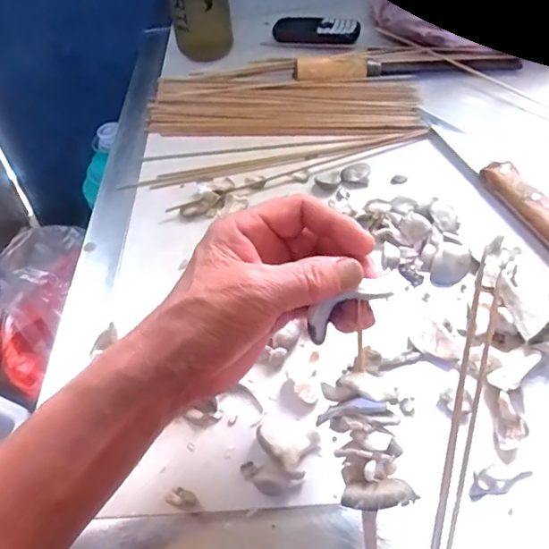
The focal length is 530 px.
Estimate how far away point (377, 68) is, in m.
0.620
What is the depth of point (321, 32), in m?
0.705
